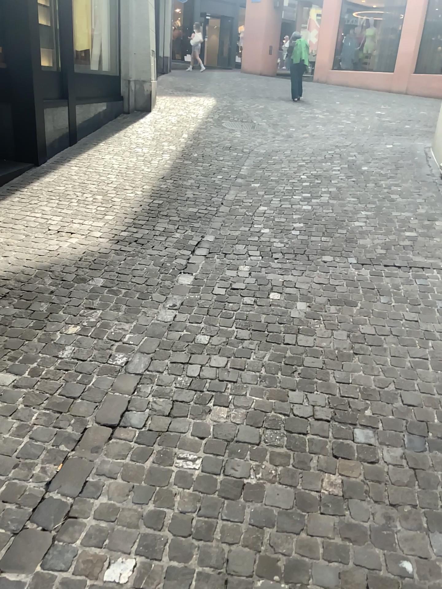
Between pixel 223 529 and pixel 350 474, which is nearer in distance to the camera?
pixel 223 529

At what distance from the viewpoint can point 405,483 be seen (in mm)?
1952

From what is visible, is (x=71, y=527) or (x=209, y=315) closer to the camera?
(x=71, y=527)

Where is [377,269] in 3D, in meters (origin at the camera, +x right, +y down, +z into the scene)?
(1.19, -0.14, 3.69)

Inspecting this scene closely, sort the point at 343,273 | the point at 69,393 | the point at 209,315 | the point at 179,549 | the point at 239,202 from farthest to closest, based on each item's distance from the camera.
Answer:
the point at 239,202 → the point at 343,273 → the point at 209,315 → the point at 69,393 → the point at 179,549

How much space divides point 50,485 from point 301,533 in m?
0.96

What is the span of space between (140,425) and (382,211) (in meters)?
3.47

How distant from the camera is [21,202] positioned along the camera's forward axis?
4719 mm

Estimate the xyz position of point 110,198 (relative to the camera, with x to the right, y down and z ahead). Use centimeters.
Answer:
(-111, -91, 494)

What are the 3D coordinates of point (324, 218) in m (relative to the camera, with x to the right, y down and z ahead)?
(0.99, -0.66, 4.63)

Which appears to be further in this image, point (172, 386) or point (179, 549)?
point (172, 386)

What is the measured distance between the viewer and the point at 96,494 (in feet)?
6.08

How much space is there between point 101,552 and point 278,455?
0.79m

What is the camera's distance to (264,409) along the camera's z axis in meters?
2.32

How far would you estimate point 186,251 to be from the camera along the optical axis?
395cm

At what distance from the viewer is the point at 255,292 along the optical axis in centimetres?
337

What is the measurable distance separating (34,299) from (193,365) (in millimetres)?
1228

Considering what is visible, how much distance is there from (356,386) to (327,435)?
1.33ft

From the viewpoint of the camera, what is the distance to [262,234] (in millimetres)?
4289

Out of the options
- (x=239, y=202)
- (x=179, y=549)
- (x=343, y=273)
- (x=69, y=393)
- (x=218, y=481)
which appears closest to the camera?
(x=179, y=549)

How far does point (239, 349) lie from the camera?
2.77 metres

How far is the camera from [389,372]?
8.47 feet

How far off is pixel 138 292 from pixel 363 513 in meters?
2.03
